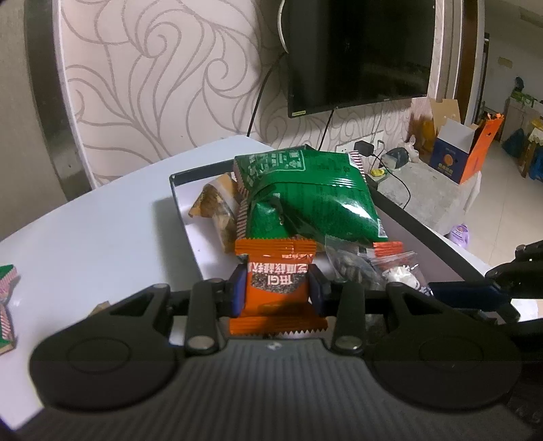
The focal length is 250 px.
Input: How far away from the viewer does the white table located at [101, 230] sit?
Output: 24.4 centimeters
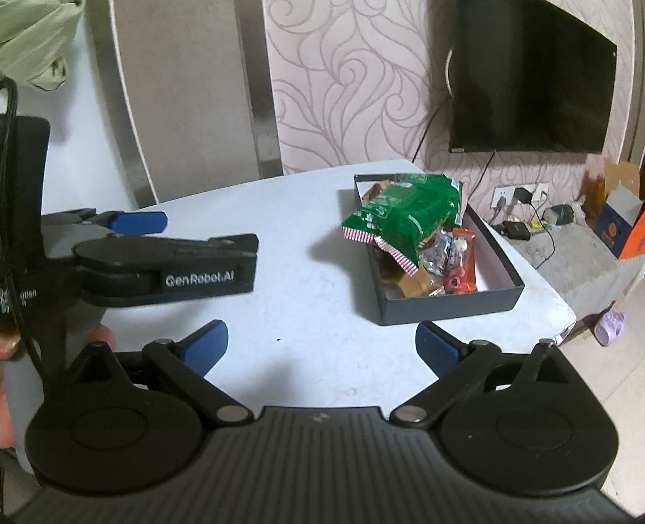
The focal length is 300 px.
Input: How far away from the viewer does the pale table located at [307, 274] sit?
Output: 39.7 centimeters
